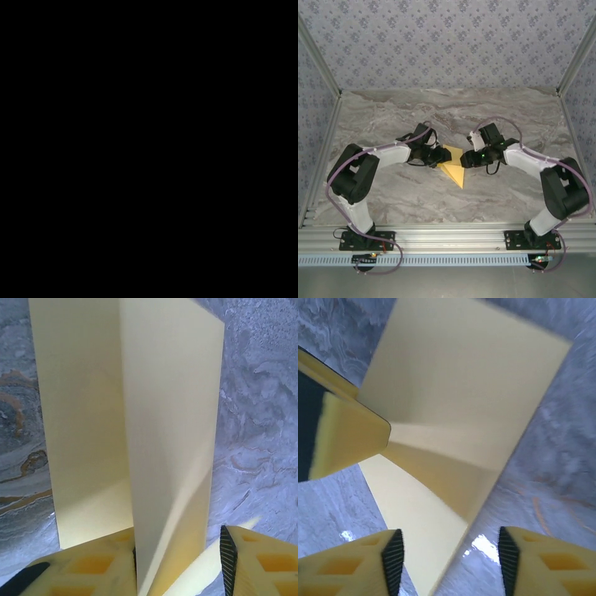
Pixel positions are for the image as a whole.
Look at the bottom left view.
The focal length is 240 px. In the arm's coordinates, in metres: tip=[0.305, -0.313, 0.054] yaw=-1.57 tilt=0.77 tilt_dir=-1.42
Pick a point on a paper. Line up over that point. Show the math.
Paper: at (168, 422)
Going straight down, the gripper lands at: (130, 499)
Offset right in the image ~ 0.023 m
Offset up in the image ~ 0.035 m
Image right, in the arm's axes = (cos(yaw), sin(yaw)) = (cos(-1.57), sin(-1.57)) = (0.001, -1.000)
Image up, in the arm's axes = (-sin(yaw), cos(yaw)) = (1.000, 0.001)
Move = offset right * image right + offset up * image up = 0.023 * (0.001, -1.000) + 0.035 * (1.000, 0.001) = (0.035, -0.023) m
Goal = tip + move = (0.305, -0.313) + (0.035, -0.023) = (0.340, -0.336) m
Length of the move = sqrt(0.035**2 + (-0.023)**2) = 0.042 m
Lined up before the move (within 0.02 m)? 0.042 >= 0.02, so no
